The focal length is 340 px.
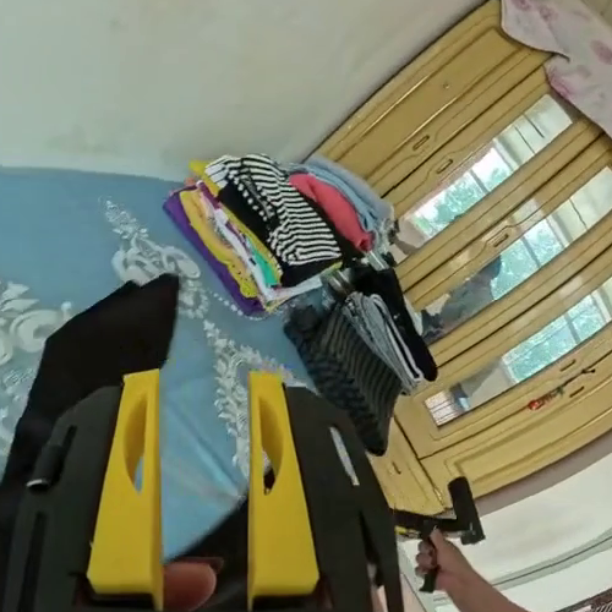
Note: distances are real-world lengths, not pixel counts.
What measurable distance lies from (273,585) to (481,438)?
1.665 meters

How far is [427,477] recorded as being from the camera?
1499 mm

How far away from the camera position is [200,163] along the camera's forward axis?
2.581 feet

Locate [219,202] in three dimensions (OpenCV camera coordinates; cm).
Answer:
(-18.5, -24.2, 77.2)

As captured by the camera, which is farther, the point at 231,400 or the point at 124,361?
the point at 231,400

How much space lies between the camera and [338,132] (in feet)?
4.553

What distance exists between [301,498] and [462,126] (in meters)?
1.506

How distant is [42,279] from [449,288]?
4.448ft

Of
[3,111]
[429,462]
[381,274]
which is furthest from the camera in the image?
[429,462]

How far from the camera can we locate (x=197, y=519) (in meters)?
0.360

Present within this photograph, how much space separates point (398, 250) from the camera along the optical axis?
4.766 ft

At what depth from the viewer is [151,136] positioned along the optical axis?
0.757 m

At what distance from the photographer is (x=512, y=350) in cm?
138.8

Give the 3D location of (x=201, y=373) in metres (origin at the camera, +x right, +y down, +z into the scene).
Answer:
(-0.169, 0.109, 0.537)

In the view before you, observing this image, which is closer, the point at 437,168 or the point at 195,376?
the point at 195,376

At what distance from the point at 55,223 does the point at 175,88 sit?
44.9 centimetres

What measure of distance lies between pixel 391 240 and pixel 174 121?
83.8cm

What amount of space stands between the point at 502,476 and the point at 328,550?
179.3 centimetres

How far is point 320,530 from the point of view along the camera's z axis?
0.066m

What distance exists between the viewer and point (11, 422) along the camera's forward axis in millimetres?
252

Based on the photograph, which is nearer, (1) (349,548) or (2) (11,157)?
(1) (349,548)

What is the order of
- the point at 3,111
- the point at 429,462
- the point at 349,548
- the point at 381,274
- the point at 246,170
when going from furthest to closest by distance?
the point at 429,462
the point at 381,274
the point at 246,170
the point at 3,111
the point at 349,548

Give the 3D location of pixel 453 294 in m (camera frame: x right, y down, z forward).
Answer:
(0.623, -0.069, 1.441)
